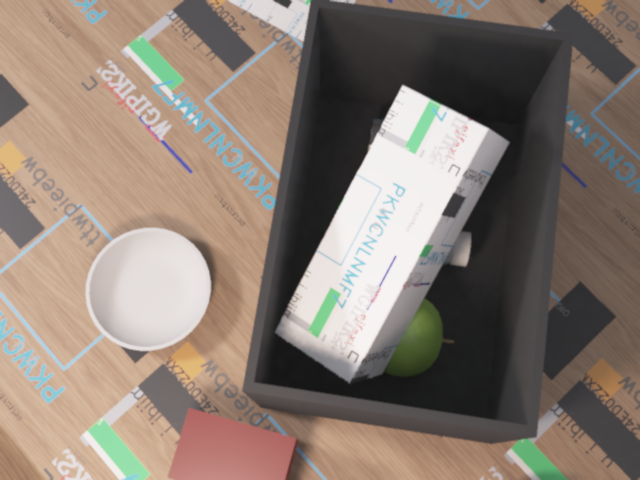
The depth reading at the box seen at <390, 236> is 63.2 centimetres.
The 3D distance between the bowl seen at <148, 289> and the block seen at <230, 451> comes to 17.3 centimetres.
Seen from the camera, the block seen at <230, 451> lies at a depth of 69.3 centimetres.
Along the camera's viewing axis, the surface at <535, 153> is 70.5 centimetres out.
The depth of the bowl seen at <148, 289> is 78.2 centimetres.
